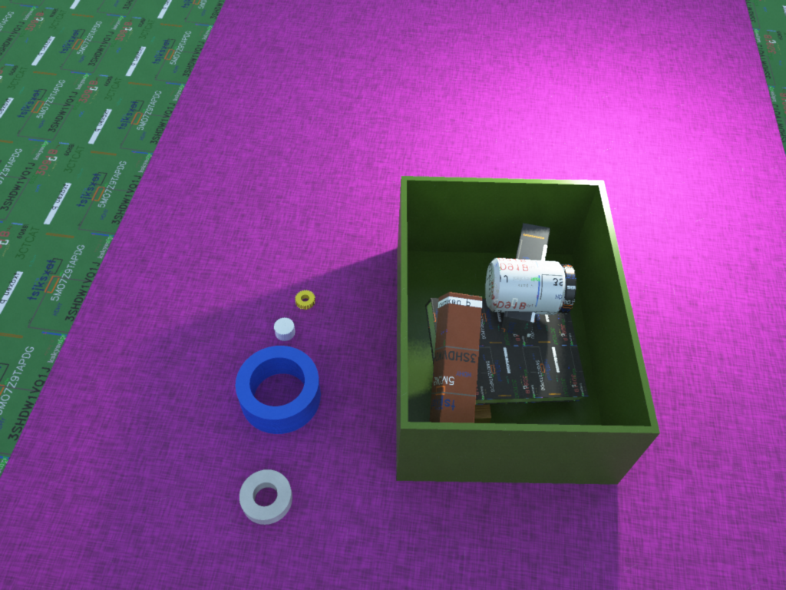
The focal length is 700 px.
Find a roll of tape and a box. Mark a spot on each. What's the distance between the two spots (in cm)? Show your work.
Roll of tape: pixel (270, 367), depth ≈ 101.3 cm
Box: pixel (456, 359), depth ≈ 88.2 cm
Offset across the image ≈ 25.7 cm
Depth offset = 101.3 - 88.2 = 13.1 cm
Distance = sqrt(offset across the image^2 + depth offset^2) = sqrt(25.7^2 + 13.1^2) = 28.8 cm
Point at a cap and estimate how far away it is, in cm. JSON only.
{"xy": [284, 329], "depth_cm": 105.6}
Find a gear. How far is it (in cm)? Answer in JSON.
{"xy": [304, 296], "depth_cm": 110.7}
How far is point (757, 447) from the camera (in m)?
0.99
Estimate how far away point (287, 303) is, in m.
1.10
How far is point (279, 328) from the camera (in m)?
1.06
